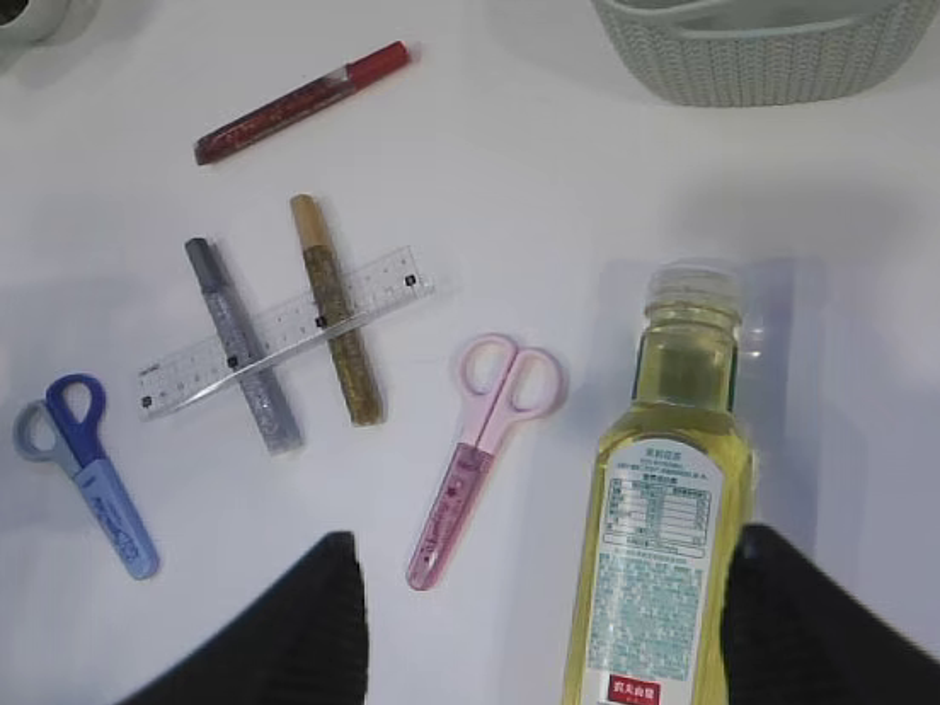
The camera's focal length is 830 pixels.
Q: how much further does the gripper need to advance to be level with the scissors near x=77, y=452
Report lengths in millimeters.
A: 289 millimeters or so.
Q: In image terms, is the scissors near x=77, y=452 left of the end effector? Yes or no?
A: yes
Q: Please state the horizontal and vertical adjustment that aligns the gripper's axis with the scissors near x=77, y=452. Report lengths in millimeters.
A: You'd move 235 millimeters to the left and 143 millimeters down.
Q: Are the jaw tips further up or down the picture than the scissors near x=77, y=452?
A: The jaw tips are further down in the picture.
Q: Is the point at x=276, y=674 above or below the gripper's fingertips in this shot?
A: In the shot, the point at x=276, y=674 is below the gripper's fingertips.
